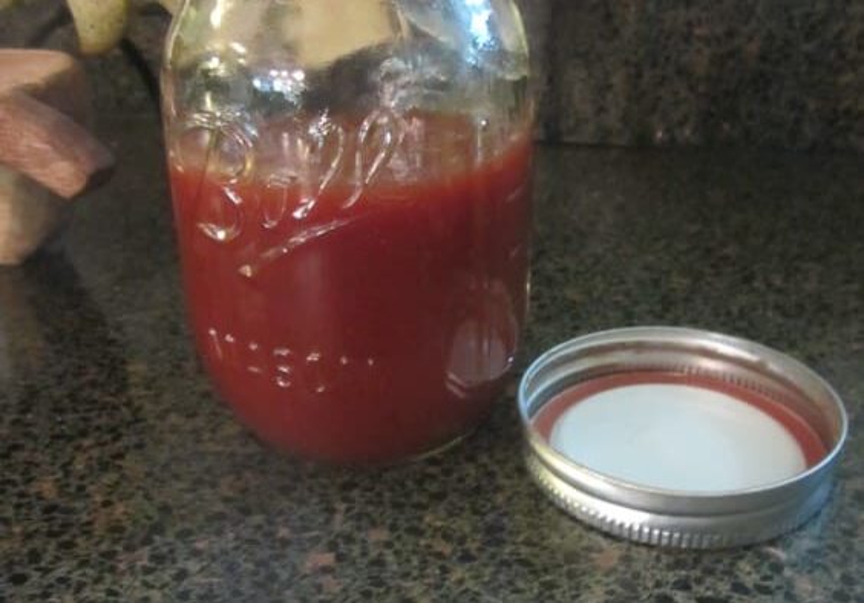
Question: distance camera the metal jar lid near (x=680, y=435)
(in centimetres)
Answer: 40.3 cm

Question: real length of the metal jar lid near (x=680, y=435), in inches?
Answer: 2.7 in

